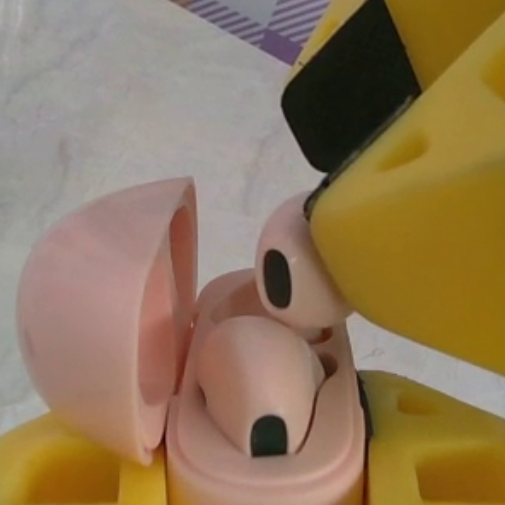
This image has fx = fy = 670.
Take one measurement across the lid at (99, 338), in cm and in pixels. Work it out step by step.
Real size ≈ 2.7 cm
Endpoints: (86, 434), (121, 191)
Size in the image = √((121 - 86)² + (434 - 191)²) = 246 px
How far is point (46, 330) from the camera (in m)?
0.067
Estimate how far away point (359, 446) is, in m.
0.067
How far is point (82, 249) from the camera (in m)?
0.070
